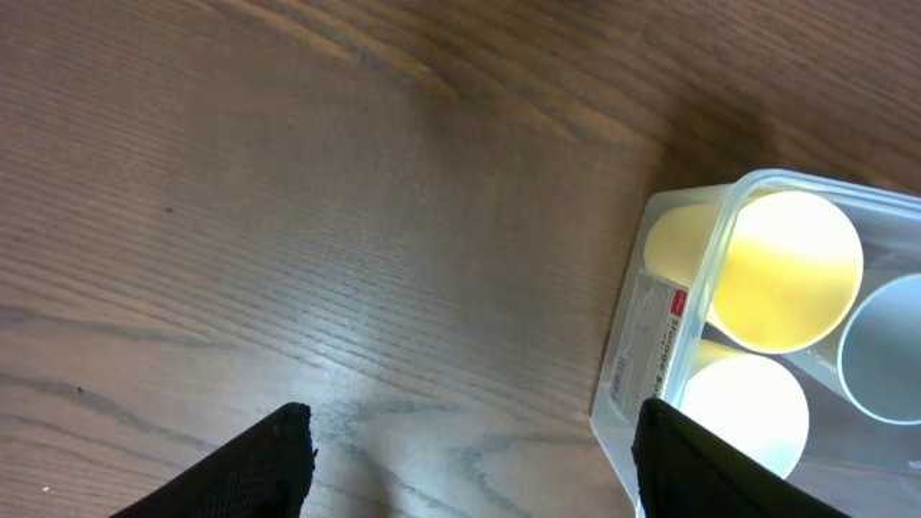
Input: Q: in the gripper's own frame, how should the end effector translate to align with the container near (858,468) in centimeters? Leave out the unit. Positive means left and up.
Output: [-29.1, -21.6]
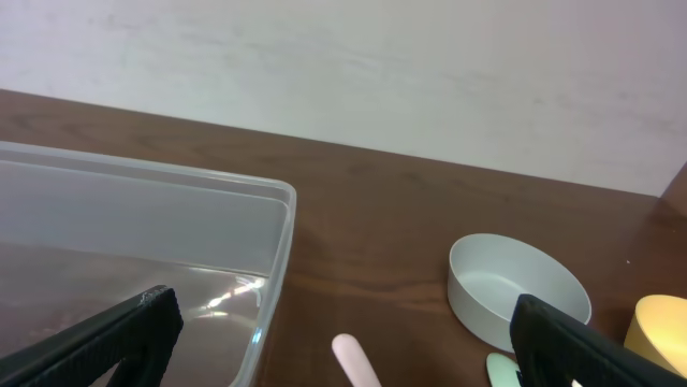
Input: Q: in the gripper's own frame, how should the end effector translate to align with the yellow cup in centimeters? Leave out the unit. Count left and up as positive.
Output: [-29.9, -18.3]
